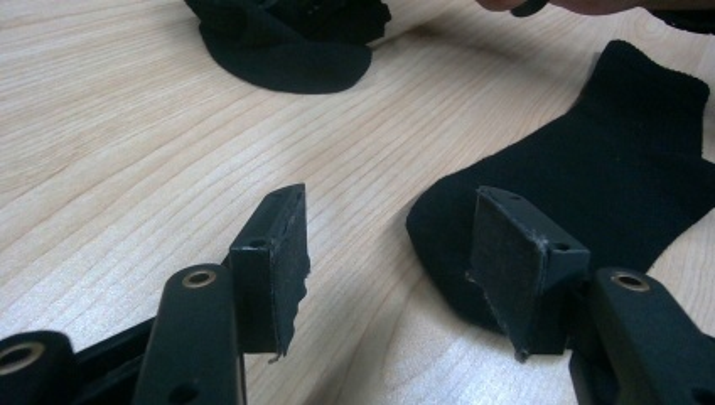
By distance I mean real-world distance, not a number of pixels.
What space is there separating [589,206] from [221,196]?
16.1 centimetres

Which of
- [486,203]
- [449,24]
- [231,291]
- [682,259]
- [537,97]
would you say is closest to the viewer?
[231,291]

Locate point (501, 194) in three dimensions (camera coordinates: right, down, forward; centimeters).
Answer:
(3.7, -0.2, 9.5)

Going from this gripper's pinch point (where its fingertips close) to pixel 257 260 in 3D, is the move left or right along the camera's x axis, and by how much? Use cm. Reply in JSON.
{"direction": "left", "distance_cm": 2.9}

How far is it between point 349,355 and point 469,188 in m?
0.088

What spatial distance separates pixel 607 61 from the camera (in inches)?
9.91

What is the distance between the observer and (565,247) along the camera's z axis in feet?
0.233

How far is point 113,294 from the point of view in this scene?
0.365 feet

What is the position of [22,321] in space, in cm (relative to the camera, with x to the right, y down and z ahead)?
(-9.5, 3.3, 10.3)

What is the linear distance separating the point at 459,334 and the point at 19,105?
0.621 feet

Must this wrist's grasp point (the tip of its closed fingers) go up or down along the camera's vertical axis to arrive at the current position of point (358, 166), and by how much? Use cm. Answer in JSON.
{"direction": "up", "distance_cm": 2.3}

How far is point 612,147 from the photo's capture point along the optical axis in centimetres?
19.5

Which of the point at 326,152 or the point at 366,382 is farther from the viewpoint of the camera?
the point at 326,152

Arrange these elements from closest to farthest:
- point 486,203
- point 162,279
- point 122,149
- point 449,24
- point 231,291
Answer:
point 231,291 → point 486,203 → point 162,279 → point 122,149 → point 449,24

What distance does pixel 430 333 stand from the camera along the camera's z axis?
0.405ft

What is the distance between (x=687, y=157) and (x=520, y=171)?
0.102m

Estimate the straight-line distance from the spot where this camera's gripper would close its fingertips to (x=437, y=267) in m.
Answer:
0.033

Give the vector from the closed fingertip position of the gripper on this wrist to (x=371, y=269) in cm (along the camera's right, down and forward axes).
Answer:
(-0.4, 1.7, 1.9)

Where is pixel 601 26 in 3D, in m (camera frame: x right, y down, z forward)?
(0.202, -0.147, 0.301)

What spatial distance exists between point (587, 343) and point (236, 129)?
144 mm

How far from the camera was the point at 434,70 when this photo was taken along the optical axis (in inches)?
8.41

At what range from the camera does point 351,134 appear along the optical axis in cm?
17.0

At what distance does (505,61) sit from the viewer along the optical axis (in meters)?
0.236

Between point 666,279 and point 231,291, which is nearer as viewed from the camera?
point 231,291

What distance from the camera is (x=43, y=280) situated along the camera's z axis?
10.9cm

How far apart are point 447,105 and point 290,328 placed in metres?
0.155
